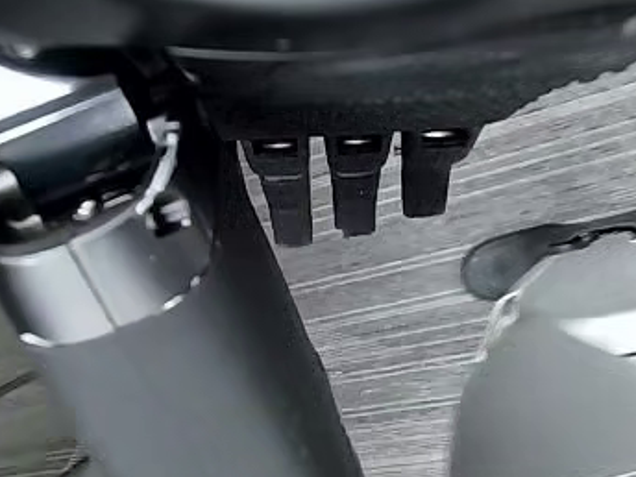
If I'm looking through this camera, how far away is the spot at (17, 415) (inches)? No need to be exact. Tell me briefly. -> The spot at (17, 415) sits 31 inches from the camera.
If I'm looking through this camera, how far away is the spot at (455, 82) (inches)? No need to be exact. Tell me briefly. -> The spot at (455, 82) sits 3 inches from the camera.
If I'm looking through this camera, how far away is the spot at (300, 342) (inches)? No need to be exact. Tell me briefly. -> The spot at (300, 342) sits 4 inches from the camera.
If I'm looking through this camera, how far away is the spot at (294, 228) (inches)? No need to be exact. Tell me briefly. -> The spot at (294, 228) sits 6 inches from the camera.
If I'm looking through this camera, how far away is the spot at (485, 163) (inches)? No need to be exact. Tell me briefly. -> The spot at (485, 163) sits 23 inches from the camera.
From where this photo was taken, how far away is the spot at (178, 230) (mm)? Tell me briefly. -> The distance between the lens and the spot at (178, 230) is 63 millimeters.
